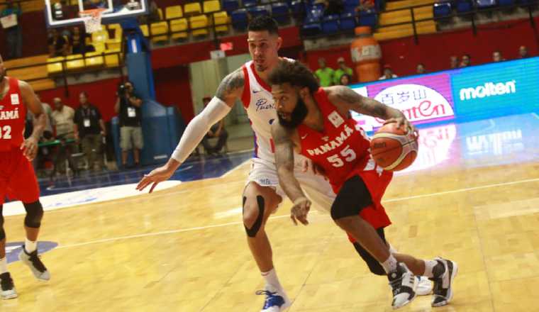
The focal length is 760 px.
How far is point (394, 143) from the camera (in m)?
3.92
